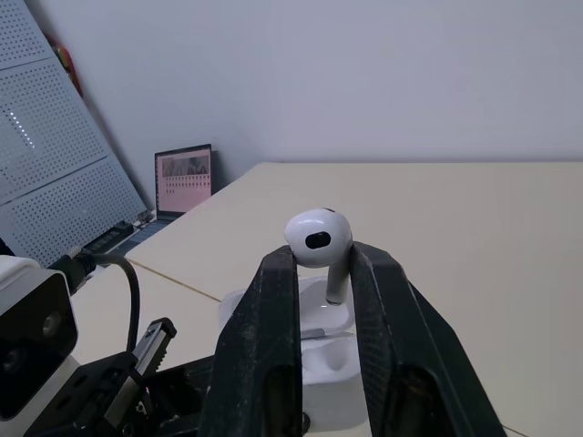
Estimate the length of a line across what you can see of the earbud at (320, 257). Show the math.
True size ≈ 1.4 cm
Edge pixels: (304, 266), (352, 243)
Apparent size = √((352 − 304)² + (266 − 243)²) = 53 px
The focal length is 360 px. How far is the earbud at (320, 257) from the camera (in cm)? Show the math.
Depth = focal length × true size ÷ apparent size = 360 × 1.4 ÷ 53 = 9.5 cm
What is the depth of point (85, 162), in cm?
127.2
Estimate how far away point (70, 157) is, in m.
1.241
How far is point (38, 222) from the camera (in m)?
1.198
